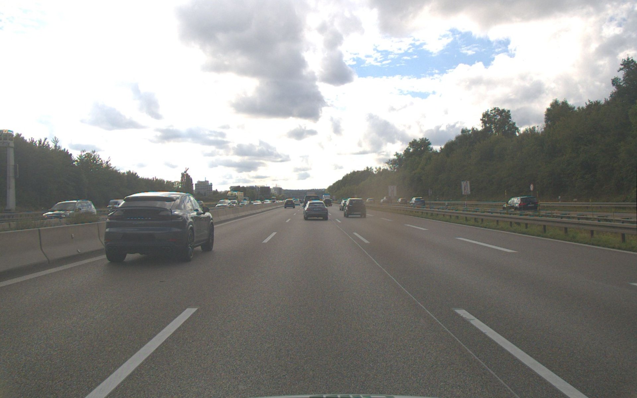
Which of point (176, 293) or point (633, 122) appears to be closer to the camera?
point (176, 293)

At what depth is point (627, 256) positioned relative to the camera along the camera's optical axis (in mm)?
13455

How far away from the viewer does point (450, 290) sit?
350 inches

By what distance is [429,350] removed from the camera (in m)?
5.48

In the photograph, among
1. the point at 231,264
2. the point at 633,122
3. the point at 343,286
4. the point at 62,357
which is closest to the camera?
the point at 62,357

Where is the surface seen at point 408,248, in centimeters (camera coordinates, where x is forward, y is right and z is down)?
(1627, 259, 152)

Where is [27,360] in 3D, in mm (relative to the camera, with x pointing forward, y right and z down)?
(5096, -2818, 1493)

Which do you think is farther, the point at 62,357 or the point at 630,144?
the point at 630,144

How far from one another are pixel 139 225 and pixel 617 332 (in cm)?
829

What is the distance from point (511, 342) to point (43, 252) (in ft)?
36.5

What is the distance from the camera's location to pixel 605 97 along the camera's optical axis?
69787 millimetres

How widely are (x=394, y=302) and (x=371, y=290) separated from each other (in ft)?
3.67

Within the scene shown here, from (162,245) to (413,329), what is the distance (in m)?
6.38

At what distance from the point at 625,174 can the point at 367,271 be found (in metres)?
44.3

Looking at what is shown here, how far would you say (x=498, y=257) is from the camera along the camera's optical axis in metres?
13.5

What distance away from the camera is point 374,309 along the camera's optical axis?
734 cm

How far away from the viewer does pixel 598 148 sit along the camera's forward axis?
169 ft

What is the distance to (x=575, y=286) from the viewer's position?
9.11 metres

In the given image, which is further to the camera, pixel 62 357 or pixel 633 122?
pixel 633 122

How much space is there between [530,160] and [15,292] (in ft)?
212

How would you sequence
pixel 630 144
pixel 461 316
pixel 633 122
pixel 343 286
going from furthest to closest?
pixel 633 122
pixel 630 144
pixel 343 286
pixel 461 316

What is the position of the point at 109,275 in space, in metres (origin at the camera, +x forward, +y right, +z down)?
(10.83, -4.34, 1.53)

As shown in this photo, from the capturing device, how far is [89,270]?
1119cm
